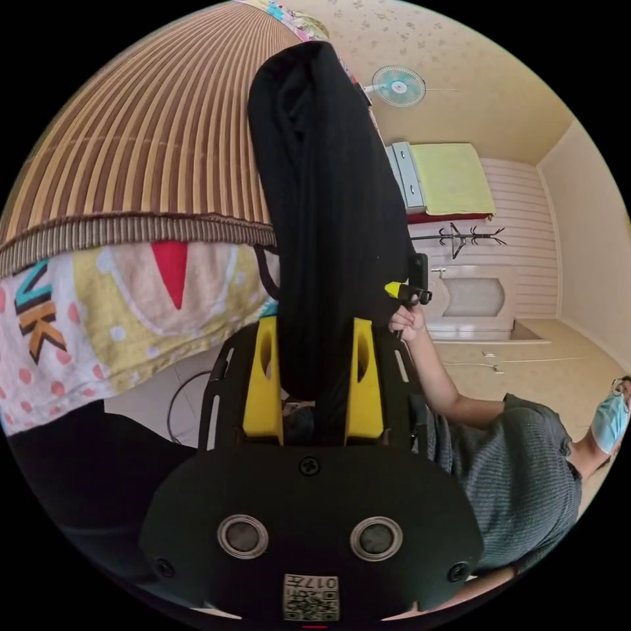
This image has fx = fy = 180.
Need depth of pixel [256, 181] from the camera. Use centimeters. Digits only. 10.0
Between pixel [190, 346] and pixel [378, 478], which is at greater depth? pixel [190, 346]
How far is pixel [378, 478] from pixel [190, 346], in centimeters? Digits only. 11.6
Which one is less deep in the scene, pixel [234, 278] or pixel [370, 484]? pixel [370, 484]
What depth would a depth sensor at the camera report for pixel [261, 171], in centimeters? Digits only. 9.8
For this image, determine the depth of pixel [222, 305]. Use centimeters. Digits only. 10.4
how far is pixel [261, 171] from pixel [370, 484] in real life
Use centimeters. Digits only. 16.9
